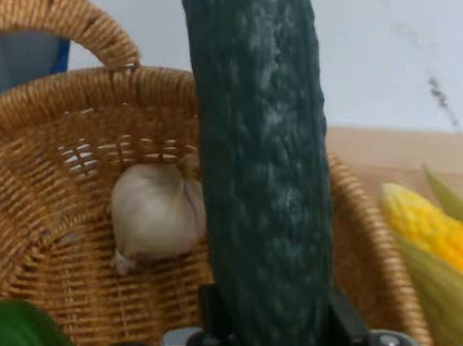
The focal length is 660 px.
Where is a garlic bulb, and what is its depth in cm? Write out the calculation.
Position in the image: (157, 215)
Opposite edges: (145, 163), (167, 258)
Size in the image = √((167 − 145)² + (258 − 163)²) = 98 px
Actual size ≈ 5.2 cm
Depth = focal length × actual size / size in the image = 660 × 5.2 / 98 = 35.0 cm
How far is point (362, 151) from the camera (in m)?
0.34
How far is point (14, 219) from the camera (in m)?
0.37
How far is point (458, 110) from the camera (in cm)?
34.3
